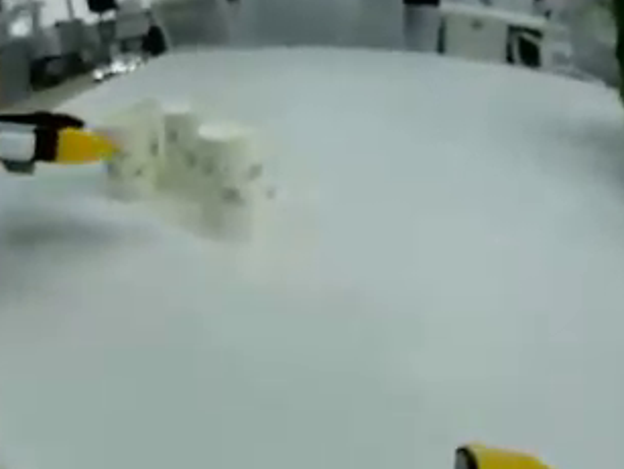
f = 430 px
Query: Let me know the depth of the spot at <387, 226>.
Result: 0.352 m
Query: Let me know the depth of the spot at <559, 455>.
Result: 0.178 m
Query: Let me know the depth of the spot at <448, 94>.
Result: 0.689 m
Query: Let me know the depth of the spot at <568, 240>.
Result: 0.335 m
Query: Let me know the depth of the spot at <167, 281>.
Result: 0.296 m
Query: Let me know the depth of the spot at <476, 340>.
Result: 0.248 m
